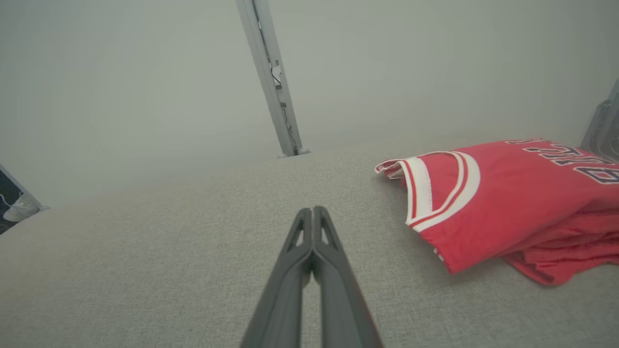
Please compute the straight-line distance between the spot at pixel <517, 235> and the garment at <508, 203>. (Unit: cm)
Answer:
Roughly 3.0 cm.
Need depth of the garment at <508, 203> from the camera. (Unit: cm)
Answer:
About 19.1 cm from the camera.
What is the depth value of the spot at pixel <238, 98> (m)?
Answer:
Approximately 0.682 m.
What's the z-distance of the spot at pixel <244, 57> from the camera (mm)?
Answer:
About 626 mm.
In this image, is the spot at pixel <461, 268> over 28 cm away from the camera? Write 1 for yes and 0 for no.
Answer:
0
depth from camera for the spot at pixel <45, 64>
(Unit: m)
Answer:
Roughly 0.617 m.
